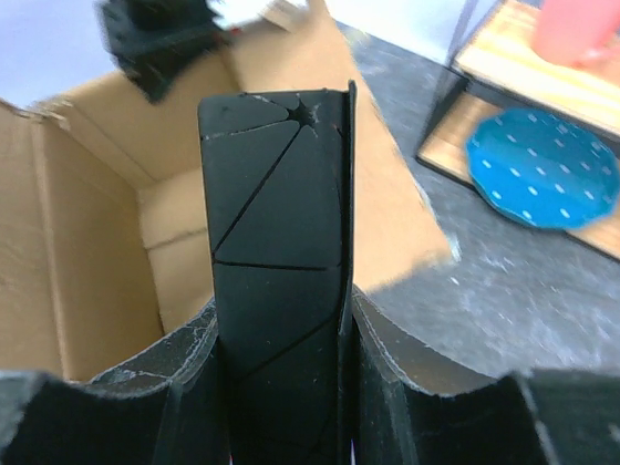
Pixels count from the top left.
Estimate how far from the lens point (413, 7) is. Answer in a sentence.
The camera sees point (413, 7) at a depth of 28.0 in.
I need to know which is nearer the camera, point (593, 124) or point (40, 190). Answer in a sentence.
Of point (593, 124) and point (40, 190), the shallower in depth is point (40, 190).
Give me the depth of point (276, 12). Answer in a sentence.
Point (276, 12) lies at roughly 13.2 in from the camera.
Which one is less deep in the scene, point (174, 60) or point (362, 331)? Answer in a sentence.
Between point (362, 331) and point (174, 60), the nearer to the camera turns out to be point (362, 331).
From the camera, how far is point (103, 280)? Answer in a sentence.
The picture puts point (103, 280) at a depth of 15.8 in.
how far between point (174, 60) and point (413, 7)
Answer in a sentence.
As the crow flies, point (174, 60) to point (413, 7) is 20.1 in.
